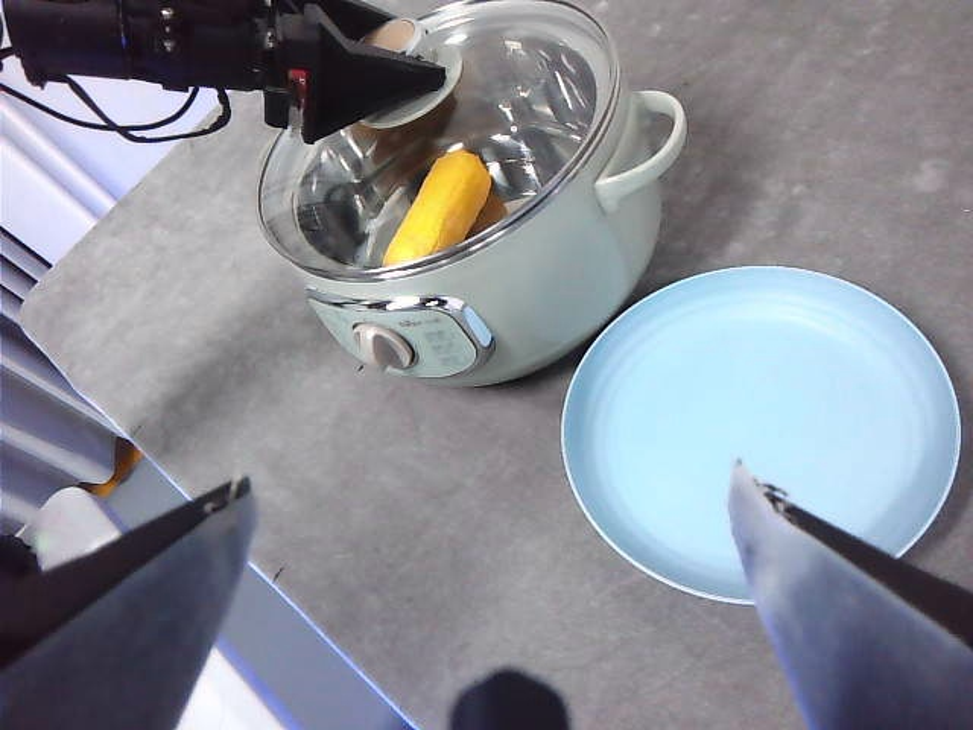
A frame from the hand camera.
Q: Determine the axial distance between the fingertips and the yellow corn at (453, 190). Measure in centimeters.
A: About 35.7 cm
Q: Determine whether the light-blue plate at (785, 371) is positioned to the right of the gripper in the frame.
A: Yep
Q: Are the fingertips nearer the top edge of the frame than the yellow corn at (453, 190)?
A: Nope
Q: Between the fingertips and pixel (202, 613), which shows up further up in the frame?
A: The fingertips
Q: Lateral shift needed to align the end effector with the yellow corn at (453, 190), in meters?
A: Left: 0.029 m
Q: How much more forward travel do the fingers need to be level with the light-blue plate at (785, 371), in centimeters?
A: About 25.0 cm
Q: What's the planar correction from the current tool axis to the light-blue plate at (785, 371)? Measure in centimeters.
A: Right: 16.5 cm, down: 7.5 cm
